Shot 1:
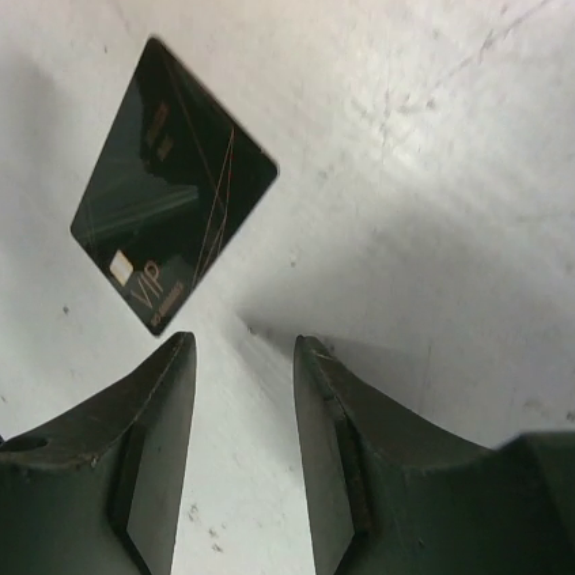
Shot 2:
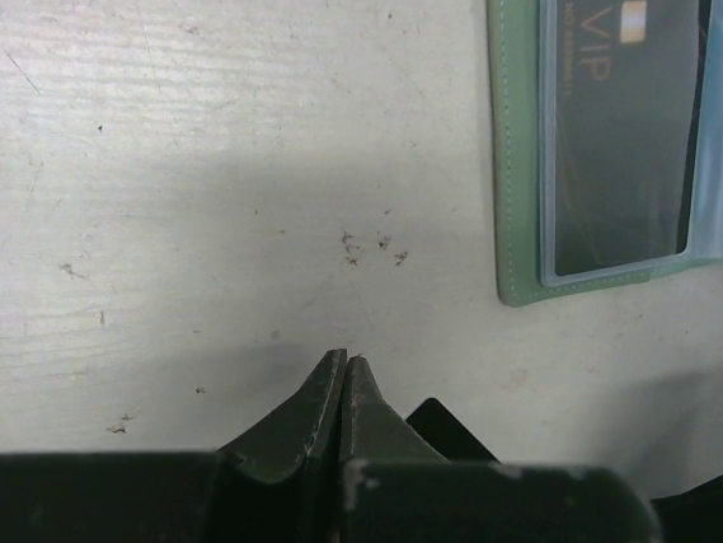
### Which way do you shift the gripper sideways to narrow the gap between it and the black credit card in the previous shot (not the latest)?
Left.

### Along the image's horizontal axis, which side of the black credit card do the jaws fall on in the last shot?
Left.

